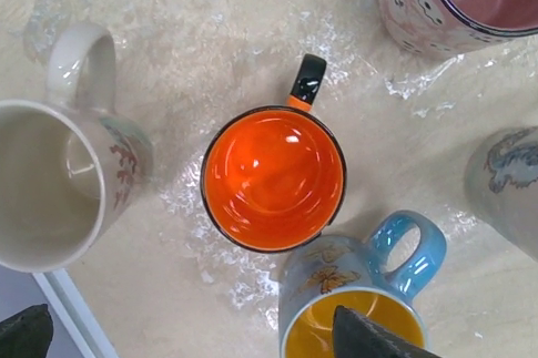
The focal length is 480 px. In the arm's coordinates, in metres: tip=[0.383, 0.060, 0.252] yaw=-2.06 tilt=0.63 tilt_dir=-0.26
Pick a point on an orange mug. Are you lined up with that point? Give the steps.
Orange mug: pixel (273, 174)
Going straight down, the gripper lands at: (249, 207)
Offset right in the picture ≈ 0.016 m
Offset up in the picture ≈ 0.023 m
Picture right, in the arm's axes = (cos(yaw), sin(yaw)) = (cos(-2.06), sin(-2.06)) = (-0.470, -0.883)
Picture up, in the arm's axes = (-sin(yaw), cos(yaw)) = (0.883, -0.470)
Move = offset right × picture right + offset up × picture up = 0.016 × (-0.470, -0.883) + 0.023 × (0.883, -0.470) = (0.013, -0.025) m
Goal = tip + move = (0.383, 0.060) + (0.013, -0.025) = (0.396, 0.035) m
Distance to move = √(0.013² + (-0.025)²) = 0.028 m
Lined up (within 0.02 m)? 0.028 ≥ 0.02, so no
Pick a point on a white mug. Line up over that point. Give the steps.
White mug: pixel (48, 162)
Going straight down, the gripper lands at: (249, 207)
Offset right in the picture ≈ -0.152 m
Offset up in the picture ≈ 0.031 m
Picture right, in the arm's axes = (cos(yaw), sin(yaw)) = (cos(-2.06), sin(-2.06)) = (-0.470, -0.883)
Picture up, in the arm's axes = (-sin(yaw), cos(yaw)) = (0.883, -0.470)
Move = offset right × picture right + offset up × picture up = -0.152 × (-0.470, -0.883) + 0.031 × (0.883, -0.470) = (0.099, 0.120) m
Goal = tip + move = (0.383, 0.060) + (0.099, 0.120) = (0.482, 0.180) m
Distance to move = √(0.099² + 0.120²) = 0.156 m
Lined up to begin with (within 0.02 m)? 0.156 ≥ 0.02, so no
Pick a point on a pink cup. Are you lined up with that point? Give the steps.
Pink cup: pixel (453, 10)
Going straight down, the gripper lands at: (249, 207)
Offset right in the picture ≈ 0.101 m
Offset up in the picture ≈ 0.113 m
Picture right, in the arm's axes = (cos(yaw), sin(yaw)) = (cos(-2.06), sin(-2.06)) = (-0.470, -0.883)
Picture up, in the arm's axes = (-sin(yaw), cos(yaw)) = (0.883, -0.470)
Move = offset right × picture right + offset up × picture up = 0.101 × (-0.470, -0.883) + 0.113 × (0.883, -0.470) = (0.052, -0.142) m
Goal = tip + move = (0.383, 0.060) + (0.052, -0.142) = (0.435, -0.082) m
Distance to move = √(0.052² + (-0.142)²) = 0.151 m
Lined up (within 0.02 m)? 0.151 ≥ 0.02, so no
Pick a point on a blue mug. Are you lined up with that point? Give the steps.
Blue mug: pixel (335, 274)
Going straight down, the gripper lands at: (249, 207)
Offset right in the picture ≈ 0.058 m
Offset up in the picture ≈ -0.028 m
Picture right, in the arm's axes = (cos(yaw), sin(yaw)) = (cos(-2.06), sin(-2.06)) = (-0.470, -0.883)
Picture up, in the arm's axes = (-sin(yaw), cos(yaw)) = (0.883, -0.470)
Move = offset right × picture right + offset up × picture up = 0.058 × (-0.470, -0.883) + (-0.028) × (0.883, -0.470) = (-0.052, -0.038) m
Goal = tip + move = (0.383, 0.060) + (-0.052, -0.038) = (0.331, 0.022) m
Distance to move = √((-0.052)² + (-0.038)²) = 0.064 m
Lined up (within 0.02 m)? 0.064 ≥ 0.02, so no
